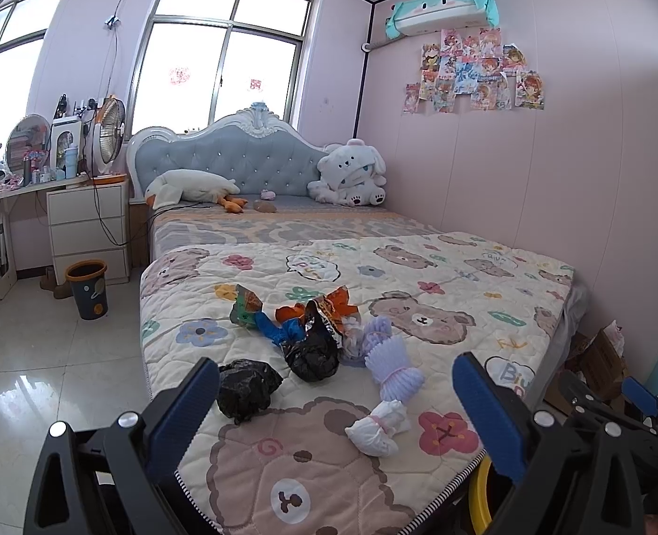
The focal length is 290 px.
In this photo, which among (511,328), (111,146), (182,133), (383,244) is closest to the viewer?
(511,328)

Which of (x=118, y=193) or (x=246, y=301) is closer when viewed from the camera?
(x=246, y=301)

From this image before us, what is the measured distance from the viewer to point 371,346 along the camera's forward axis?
0.389 metres

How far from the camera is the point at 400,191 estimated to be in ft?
7.664

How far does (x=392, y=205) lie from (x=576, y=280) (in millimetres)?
1623

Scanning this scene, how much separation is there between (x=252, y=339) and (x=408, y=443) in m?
0.264

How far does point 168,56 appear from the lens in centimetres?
162.0

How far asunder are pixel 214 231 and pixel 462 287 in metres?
0.930

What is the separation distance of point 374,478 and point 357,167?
231.5cm

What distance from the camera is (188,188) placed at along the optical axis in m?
1.660

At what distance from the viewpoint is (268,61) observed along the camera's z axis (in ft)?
6.993

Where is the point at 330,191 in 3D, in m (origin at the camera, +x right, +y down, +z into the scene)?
(0.012, -0.639, 2.383)

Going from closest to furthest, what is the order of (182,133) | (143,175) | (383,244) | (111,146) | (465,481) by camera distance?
1. (465,481)
2. (383,244)
3. (111,146)
4. (143,175)
5. (182,133)

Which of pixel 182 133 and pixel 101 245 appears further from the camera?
pixel 182 133

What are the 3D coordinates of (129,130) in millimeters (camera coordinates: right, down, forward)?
(-1564, -1087, 1677)

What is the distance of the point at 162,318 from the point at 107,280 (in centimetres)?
162.4

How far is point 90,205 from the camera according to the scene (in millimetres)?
1325

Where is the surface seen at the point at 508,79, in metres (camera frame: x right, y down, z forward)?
(1.186, -1.278, 1.358)

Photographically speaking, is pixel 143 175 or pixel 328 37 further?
pixel 328 37

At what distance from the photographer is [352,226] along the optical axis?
1.582m

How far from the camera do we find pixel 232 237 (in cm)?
104.2

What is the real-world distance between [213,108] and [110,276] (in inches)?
60.86

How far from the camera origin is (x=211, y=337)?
39.8cm
